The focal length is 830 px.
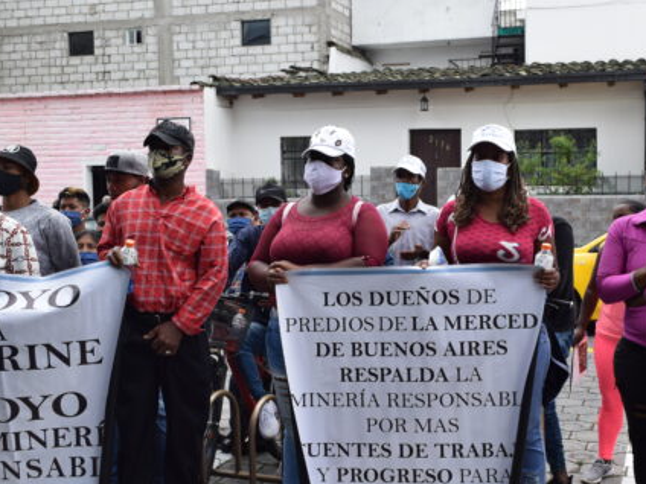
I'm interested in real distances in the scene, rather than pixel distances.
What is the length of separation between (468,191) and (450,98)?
14759 mm

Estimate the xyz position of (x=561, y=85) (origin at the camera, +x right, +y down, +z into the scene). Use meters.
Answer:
(4.99, -3.28, 16.95)

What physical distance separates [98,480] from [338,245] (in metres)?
1.58

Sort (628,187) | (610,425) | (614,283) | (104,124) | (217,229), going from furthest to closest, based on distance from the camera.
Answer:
(104,124), (628,187), (610,425), (217,229), (614,283)

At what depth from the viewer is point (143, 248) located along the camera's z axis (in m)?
4.02

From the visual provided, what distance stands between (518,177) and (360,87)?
1481 cm

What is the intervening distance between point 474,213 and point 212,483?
8.23ft

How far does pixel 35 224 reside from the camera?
4.61 m

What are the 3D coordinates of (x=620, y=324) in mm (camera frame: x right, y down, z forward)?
(1798, 501, 4816)

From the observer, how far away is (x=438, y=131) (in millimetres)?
18327

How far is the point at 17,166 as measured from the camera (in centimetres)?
448

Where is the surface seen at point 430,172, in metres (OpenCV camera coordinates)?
(2.38, -1.54, 18.18)

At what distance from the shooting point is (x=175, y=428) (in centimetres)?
405

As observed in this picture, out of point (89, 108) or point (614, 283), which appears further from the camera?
point (89, 108)

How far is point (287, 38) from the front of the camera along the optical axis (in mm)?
26769

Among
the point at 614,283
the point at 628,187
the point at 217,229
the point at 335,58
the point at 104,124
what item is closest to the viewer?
the point at 614,283

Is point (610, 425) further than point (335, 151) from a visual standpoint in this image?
Yes

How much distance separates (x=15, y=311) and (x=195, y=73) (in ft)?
81.2

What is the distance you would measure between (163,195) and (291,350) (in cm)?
101

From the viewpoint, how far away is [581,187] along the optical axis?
1522 centimetres

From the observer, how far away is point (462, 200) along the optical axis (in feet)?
12.3

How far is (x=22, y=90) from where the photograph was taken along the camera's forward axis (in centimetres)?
3031
